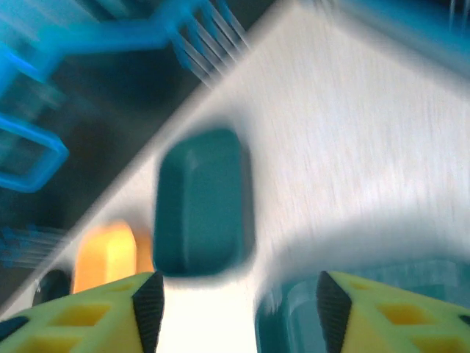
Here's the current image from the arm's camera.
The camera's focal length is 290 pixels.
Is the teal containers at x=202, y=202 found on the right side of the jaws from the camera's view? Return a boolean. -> false
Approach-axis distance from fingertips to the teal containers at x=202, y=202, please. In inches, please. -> 14.2 in
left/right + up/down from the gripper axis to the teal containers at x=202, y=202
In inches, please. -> 2.4 in to the left; 7.3 in down
